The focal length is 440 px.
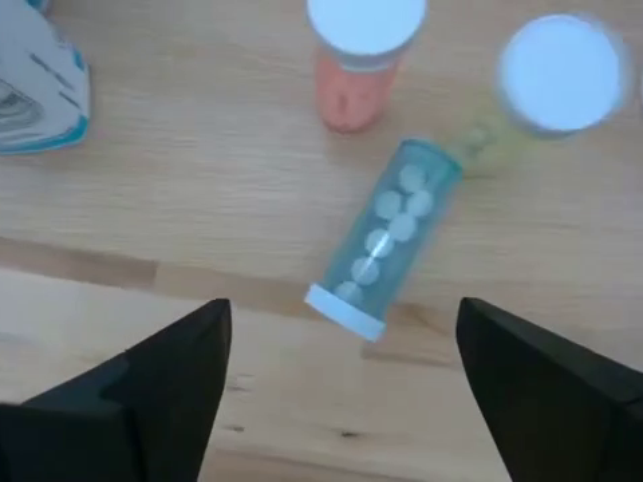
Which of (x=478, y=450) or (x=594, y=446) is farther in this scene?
(x=478, y=450)

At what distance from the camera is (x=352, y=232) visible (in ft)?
0.492

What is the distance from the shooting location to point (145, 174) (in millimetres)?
158

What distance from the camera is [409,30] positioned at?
9.9 cm

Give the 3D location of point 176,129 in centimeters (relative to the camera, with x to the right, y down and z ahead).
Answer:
(-5.4, -4.1, 15.9)

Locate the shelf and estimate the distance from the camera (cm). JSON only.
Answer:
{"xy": [208, 188], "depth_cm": 15.8}

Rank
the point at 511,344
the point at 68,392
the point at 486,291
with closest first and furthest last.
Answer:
1. the point at 68,392
2. the point at 511,344
3. the point at 486,291

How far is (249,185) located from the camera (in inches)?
6.23

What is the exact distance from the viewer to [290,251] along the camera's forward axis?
0.157 meters

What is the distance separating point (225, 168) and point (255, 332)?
167 mm

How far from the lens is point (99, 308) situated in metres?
0.300

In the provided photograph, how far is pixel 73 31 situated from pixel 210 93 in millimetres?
59

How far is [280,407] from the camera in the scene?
0.295 m

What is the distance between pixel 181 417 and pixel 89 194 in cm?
11.5

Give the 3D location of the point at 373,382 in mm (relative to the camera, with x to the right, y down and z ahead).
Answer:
(35, 97, 297)

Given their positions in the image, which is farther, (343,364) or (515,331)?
(343,364)

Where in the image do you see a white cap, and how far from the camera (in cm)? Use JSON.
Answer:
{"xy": [560, 74], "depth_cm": 9.3}

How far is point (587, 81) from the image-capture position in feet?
0.303

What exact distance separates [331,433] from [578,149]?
0.229 m
